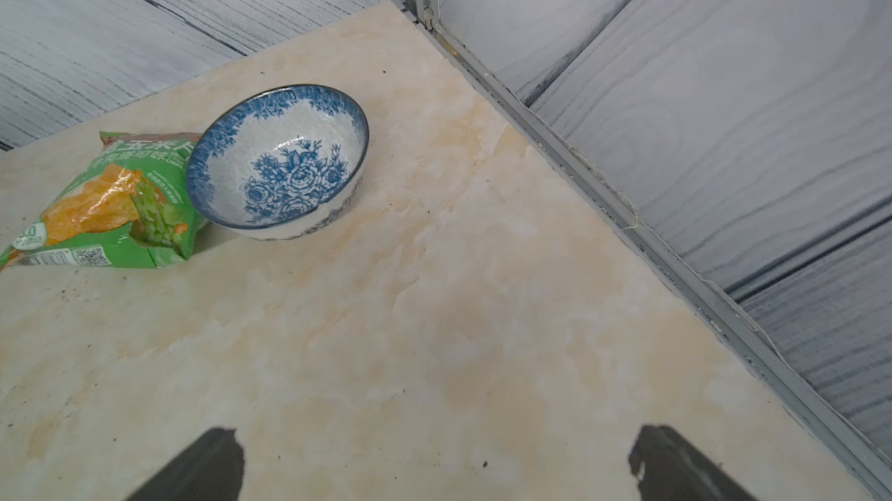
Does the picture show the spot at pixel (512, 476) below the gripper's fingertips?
Yes

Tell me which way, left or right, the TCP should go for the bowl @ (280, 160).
Left

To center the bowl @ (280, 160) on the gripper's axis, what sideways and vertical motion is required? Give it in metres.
Left by 0.122 metres, then down by 0.030 metres

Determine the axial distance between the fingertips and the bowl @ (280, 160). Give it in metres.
About 0.227 metres

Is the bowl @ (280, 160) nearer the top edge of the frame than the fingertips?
Yes

